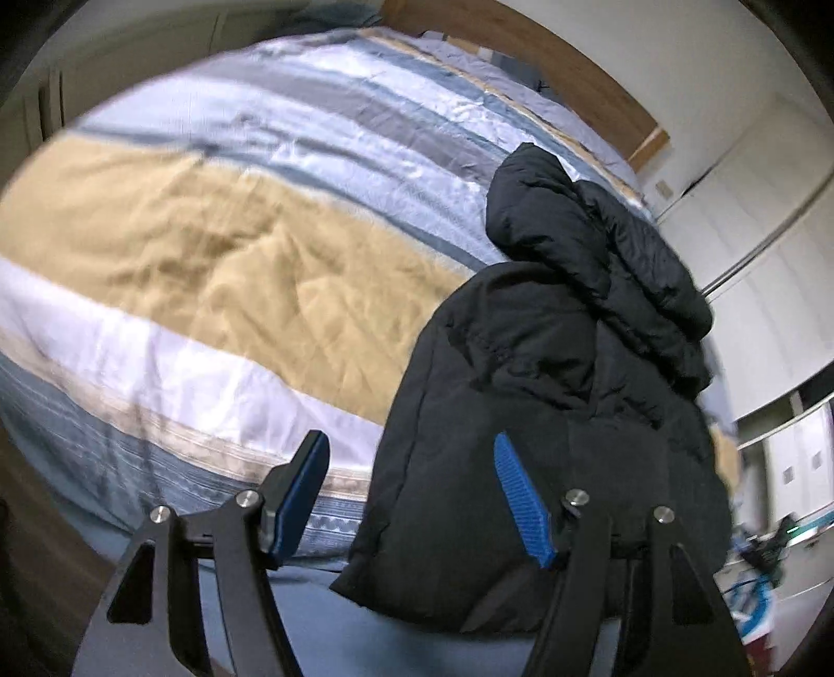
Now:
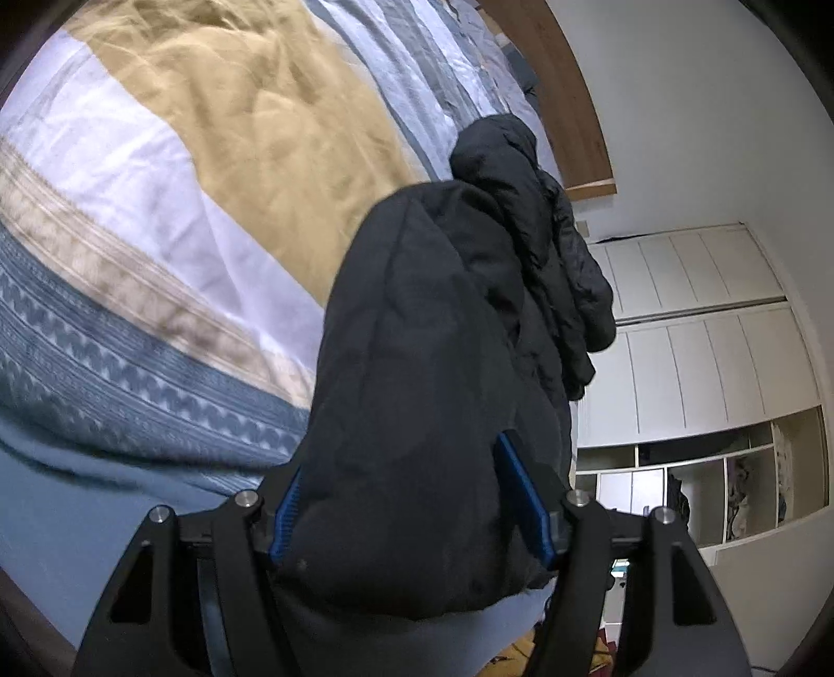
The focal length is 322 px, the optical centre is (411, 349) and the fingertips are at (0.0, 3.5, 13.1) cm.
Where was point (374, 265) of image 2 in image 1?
[410, 403]
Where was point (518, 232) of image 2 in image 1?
[570, 275]
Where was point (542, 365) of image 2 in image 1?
[628, 395]
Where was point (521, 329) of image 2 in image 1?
[596, 371]
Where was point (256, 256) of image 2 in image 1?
[347, 419]
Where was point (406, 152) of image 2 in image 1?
[439, 262]
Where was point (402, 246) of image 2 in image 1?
[429, 383]
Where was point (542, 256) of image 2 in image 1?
[602, 285]
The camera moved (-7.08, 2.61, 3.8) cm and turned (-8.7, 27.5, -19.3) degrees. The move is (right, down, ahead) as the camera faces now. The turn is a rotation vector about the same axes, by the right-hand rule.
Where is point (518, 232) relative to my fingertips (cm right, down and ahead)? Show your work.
Match in image 1: (570, 275)
Lens distortion: too large to triangulate
Depth ≈ 29.5 cm
Right of the camera ≈ 10.7 cm
Down from the camera ≈ -11.8 cm
From the fingertips = (right, down, depth) − fingertips = (10.7, -11.8, 29.5) − (0.0, 3.5, 13.1) = (10.7, -15.3, 16.4) cm
Would closing now pinch that exact spot? no
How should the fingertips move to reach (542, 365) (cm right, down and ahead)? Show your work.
Match in image 1: (628, 395)
Lens distortion: too large to triangulate
Depth ≈ 27.5 cm
Right of the camera ≈ 11.8 cm
Down from the camera ≈ 1.4 cm
From the fingertips = (right, down, depth) − fingertips = (11.8, 1.4, 27.5) − (0.0, 3.5, 13.1) = (11.8, -2.1, 14.4) cm
Would closing now pinch that exact spot? no
